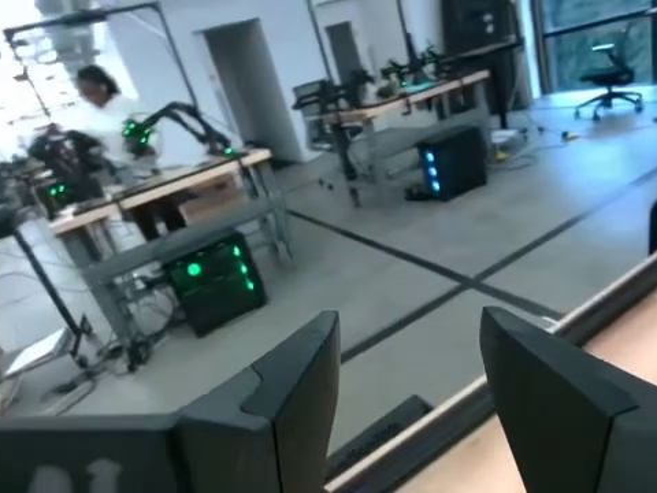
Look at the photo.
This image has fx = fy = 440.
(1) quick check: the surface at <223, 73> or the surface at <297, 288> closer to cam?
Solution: surface at <297, 288>
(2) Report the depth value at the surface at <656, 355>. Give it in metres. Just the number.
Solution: 0.4
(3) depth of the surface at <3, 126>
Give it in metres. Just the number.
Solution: 3.7
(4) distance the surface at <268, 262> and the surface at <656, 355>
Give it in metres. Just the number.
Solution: 3.2
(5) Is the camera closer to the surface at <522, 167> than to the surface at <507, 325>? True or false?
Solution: False.
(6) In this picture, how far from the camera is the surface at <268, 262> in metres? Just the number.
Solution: 3.5
